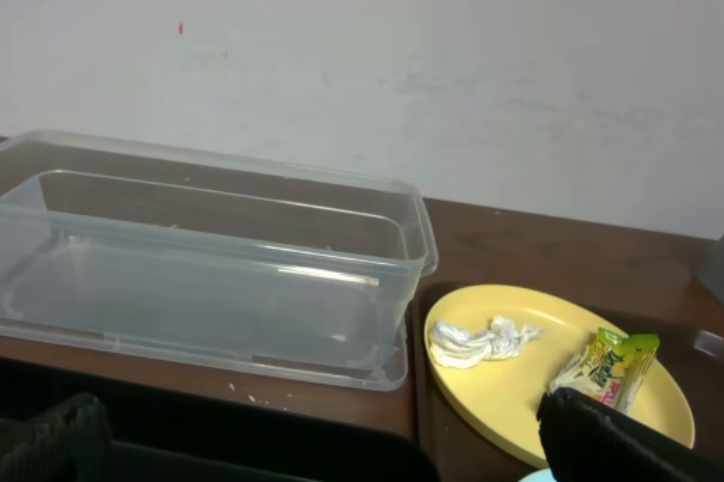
Project the fingertip-to-white tissue vector onto the approach axis: how long is it? In metres, please. Answer in a sentence. Answer: It's 0.214 meters.
How far must the arm move sideways so the gripper is aligned with the white tissue? In metres, please. Tell me briefly. Answer: Should be 0.125 meters to the right.
